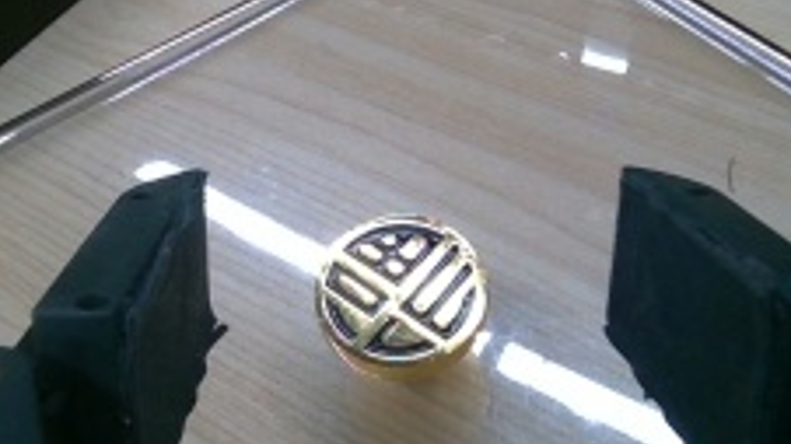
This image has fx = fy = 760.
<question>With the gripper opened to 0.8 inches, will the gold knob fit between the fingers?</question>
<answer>No</answer>
